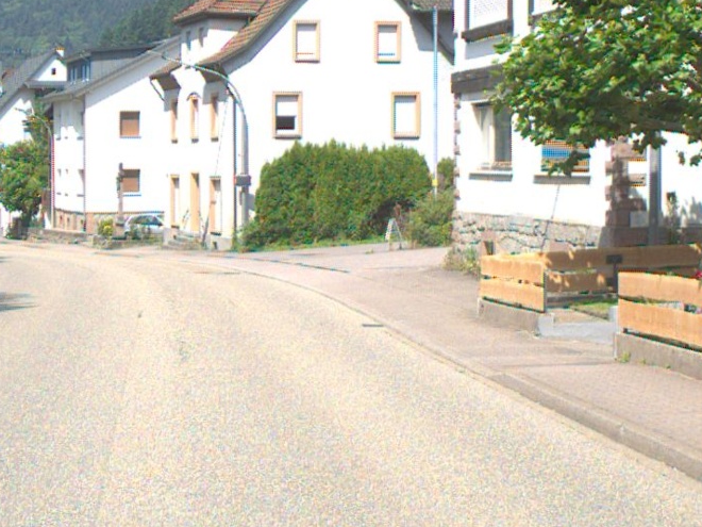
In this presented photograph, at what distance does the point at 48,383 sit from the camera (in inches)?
626

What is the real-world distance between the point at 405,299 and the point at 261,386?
1445 cm

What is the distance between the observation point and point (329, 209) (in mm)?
63662

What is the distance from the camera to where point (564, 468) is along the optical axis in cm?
1101

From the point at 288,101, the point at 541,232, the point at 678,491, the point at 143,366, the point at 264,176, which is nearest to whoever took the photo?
the point at 678,491

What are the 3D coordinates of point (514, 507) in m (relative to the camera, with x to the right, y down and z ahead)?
(0.88, 1.26, 9.46)

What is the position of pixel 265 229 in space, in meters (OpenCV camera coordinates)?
(-3.18, -1.18, 63.34)

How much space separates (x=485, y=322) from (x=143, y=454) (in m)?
13.1

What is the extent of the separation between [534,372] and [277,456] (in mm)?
5598

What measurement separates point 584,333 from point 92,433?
10552 millimetres

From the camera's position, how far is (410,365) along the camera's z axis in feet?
60.8

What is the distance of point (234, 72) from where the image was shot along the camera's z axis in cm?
6738

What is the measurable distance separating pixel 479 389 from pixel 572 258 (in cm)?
969

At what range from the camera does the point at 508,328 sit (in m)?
22.5

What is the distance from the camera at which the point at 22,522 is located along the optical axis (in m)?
8.74

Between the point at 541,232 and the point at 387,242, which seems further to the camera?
the point at 387,242

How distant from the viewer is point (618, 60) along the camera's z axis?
21447 mm

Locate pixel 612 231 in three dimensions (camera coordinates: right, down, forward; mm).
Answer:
(4112, -491, 27613)

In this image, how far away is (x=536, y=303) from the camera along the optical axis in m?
21.8

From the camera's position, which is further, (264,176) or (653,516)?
(264,176)

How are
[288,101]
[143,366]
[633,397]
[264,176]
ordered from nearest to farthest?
[633,397] → [143,366] → [264,176] → [288,101]

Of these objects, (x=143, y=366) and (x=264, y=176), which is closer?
(x=143, y=366)

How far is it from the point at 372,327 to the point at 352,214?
129ft
